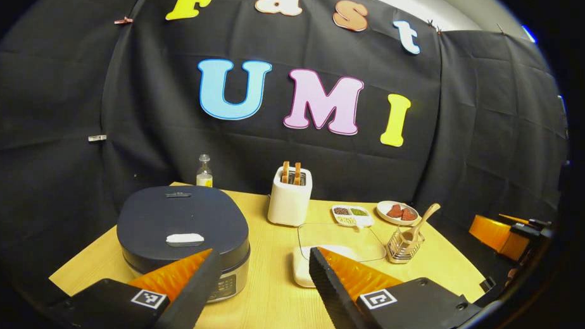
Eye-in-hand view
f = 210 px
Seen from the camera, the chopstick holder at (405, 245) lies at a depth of 0.46 metres.
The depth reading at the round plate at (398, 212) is 0.75 metres.
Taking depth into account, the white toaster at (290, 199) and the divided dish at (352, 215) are 0.29 metres apart.
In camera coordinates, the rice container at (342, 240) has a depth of 0.58 metres.
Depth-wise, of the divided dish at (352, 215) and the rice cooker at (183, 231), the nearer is the rice cooker.
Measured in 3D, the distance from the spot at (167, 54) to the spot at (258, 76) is 0.48 metres.
